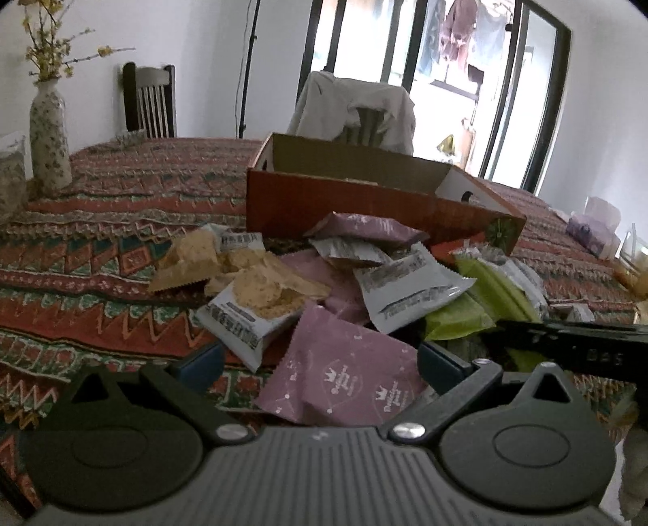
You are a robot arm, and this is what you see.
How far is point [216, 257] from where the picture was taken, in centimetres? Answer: Depth: 21.7 cm.
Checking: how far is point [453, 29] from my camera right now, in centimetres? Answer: It's about 197.3 cm away.
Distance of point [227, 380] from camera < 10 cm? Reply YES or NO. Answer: NO
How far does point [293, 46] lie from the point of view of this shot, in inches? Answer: It's roughly 62.0 in from the lens.
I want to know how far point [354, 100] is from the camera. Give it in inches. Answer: Estimated at 45.4 in.
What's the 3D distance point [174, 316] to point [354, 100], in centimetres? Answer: 124.2 cm or so.
